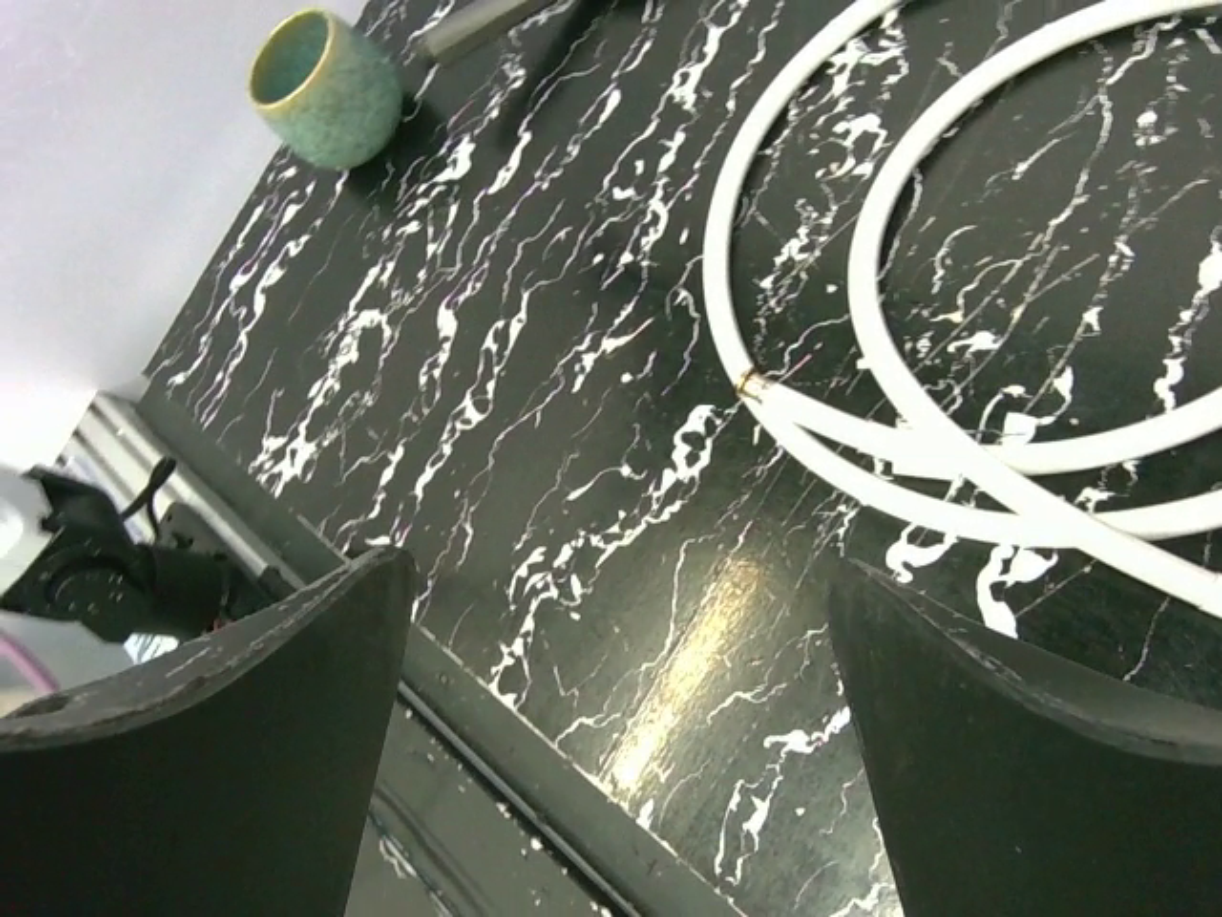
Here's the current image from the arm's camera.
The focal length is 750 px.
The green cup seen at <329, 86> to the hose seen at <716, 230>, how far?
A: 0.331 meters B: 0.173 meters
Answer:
A
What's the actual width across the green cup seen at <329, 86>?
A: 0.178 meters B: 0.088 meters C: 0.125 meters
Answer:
C
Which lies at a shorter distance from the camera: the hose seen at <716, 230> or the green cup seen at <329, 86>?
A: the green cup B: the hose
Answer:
B
